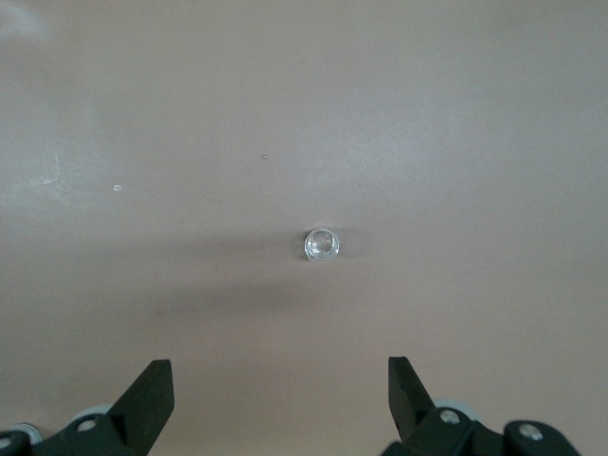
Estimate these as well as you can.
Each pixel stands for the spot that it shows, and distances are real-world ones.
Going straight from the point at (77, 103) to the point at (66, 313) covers 357 mm.
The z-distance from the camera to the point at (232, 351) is 630 mm.
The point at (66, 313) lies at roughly 632 mm from the camera.
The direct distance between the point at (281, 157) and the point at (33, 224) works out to 436 mm.
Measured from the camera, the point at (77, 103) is 590 mm away.
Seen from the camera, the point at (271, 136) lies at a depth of 587 mm.
